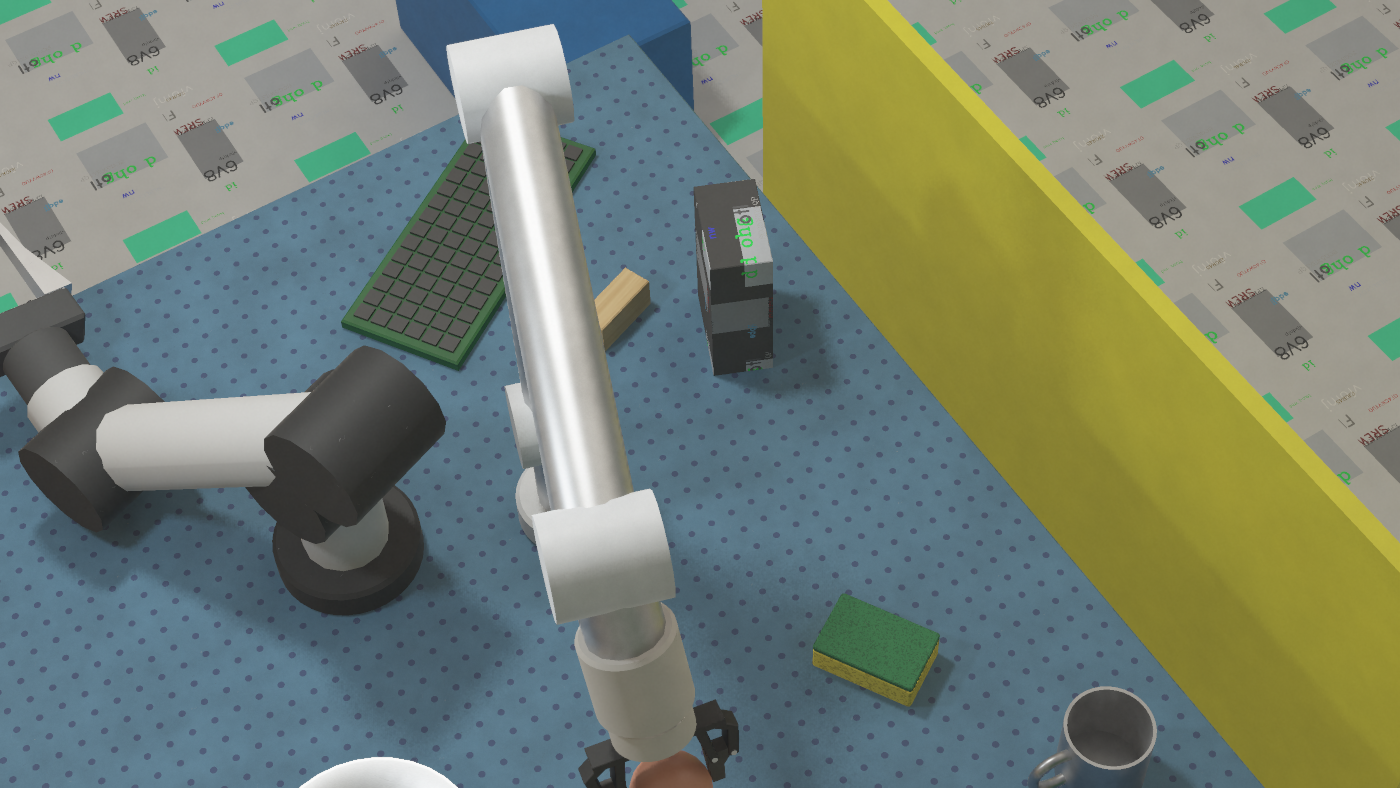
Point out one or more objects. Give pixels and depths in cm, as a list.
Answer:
- sponge (875, 649): 206.2 cm
- mug (1101, 743): 203.8 cm

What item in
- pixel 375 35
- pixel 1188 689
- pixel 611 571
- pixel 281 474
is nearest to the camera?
pixel 611 571

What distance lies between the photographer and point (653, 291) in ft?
7.671

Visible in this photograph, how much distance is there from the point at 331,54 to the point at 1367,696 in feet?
6.479

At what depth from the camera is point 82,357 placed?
2.172 m

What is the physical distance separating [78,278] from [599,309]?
129.3 cm

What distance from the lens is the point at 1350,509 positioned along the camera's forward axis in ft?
6.721

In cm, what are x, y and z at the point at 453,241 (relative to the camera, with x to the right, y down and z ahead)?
(-24.7, -15.3, 235.9)

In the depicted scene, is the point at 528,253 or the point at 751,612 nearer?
the point at 528,253

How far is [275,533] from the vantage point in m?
2.147

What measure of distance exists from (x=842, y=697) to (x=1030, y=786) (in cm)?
19.2

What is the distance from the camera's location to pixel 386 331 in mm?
2300

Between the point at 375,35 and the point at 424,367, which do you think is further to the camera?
the point at 375,35

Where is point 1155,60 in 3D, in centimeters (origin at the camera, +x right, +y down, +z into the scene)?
(67.6, -49.5, 349.7)

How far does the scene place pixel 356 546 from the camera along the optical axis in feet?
6.869

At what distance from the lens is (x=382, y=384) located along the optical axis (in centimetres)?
192.7

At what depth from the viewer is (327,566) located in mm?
2118

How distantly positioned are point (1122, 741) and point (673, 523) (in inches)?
17.85
